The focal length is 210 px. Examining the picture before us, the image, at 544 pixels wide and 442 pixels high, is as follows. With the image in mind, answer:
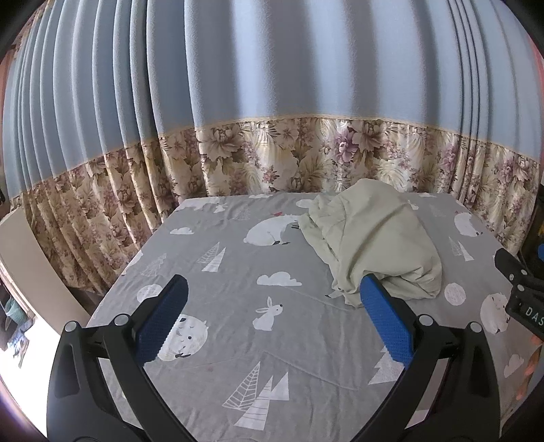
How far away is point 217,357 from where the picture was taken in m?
0.249

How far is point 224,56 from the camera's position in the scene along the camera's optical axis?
52.7cm

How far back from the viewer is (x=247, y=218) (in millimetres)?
575

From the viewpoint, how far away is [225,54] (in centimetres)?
52.3

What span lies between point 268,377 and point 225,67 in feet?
2.590

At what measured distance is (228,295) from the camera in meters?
0.354

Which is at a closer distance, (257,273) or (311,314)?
(311,314)

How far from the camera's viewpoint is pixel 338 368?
0.723 feet

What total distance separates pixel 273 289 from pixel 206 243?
217mm

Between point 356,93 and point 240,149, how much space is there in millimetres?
450

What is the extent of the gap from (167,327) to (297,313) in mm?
267

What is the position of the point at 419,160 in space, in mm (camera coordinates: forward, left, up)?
(586, -515, 203)

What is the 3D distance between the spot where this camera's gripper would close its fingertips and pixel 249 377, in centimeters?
20.2

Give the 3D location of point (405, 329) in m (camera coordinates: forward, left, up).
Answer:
(0.063, -0.053, -0.044)

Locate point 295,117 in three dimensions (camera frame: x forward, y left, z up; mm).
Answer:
(616, -75, 323)

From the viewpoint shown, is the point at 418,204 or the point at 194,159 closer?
the point at 418,204

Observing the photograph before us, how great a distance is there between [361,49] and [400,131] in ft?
1.024

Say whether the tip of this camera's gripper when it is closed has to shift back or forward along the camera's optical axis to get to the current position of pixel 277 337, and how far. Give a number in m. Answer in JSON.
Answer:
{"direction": "forward", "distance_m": 0.146}

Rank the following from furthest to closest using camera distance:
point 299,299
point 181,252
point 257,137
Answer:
point 257,137
point 181,252
point 299,299

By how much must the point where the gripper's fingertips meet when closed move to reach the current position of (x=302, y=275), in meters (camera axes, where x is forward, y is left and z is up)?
(0.253, -0.057, -0.072)

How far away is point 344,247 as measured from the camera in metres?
0.316

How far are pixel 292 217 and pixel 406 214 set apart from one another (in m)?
0.296

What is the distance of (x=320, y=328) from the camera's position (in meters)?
0.281

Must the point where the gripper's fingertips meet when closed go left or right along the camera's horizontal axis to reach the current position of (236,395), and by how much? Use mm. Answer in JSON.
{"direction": "left", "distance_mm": 46}

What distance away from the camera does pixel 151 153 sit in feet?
2.091

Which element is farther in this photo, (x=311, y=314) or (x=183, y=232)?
(x=183, y=232)

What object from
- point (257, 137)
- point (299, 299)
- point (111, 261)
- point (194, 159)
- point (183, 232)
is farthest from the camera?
point (111, 261)
